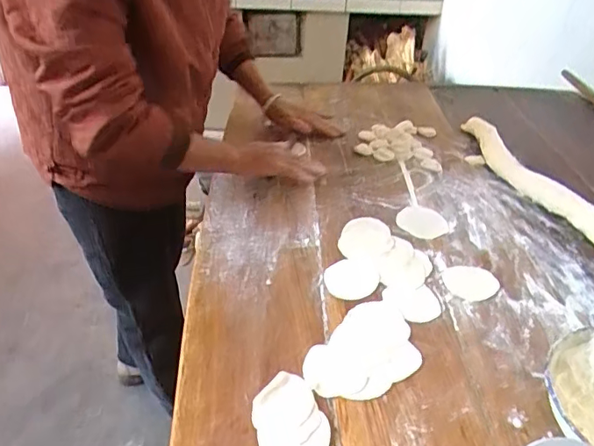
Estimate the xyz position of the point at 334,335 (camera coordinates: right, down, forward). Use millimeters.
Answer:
(46, 137, 646)

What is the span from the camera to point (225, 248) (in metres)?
0.785

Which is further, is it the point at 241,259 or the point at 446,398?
the point at 241,259

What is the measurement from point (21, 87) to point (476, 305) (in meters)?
0.782

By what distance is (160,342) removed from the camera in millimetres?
1127

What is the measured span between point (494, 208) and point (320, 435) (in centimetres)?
53.9

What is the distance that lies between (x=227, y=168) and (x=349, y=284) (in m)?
0.310

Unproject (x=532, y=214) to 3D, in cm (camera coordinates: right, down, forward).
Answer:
(39.5, -1.4, 89.6)

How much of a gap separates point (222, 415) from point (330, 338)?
0.159 meters

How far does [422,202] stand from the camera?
89.9 centimetres

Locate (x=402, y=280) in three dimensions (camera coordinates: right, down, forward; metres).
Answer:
(0.145, 0.079, 0.733)

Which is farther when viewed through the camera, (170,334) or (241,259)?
(170,334)

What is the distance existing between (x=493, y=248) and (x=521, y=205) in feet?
0.496

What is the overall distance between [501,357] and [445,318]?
8.1 cm

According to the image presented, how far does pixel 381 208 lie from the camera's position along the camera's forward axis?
88.9 centimetres

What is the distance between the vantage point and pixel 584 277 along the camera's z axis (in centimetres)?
76.8

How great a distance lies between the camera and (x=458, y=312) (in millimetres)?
694

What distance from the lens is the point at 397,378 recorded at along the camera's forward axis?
1.972 feet

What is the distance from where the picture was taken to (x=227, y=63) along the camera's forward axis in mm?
1212

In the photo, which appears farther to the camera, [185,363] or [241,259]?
[241,259]

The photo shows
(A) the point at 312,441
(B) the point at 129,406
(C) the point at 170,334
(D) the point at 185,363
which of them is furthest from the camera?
(B) the point at 129,406

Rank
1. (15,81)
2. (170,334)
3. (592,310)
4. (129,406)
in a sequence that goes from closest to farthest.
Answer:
(592,310), (15,81), (170,334), (129,406)

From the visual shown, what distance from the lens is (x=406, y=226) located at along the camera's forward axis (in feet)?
2.741
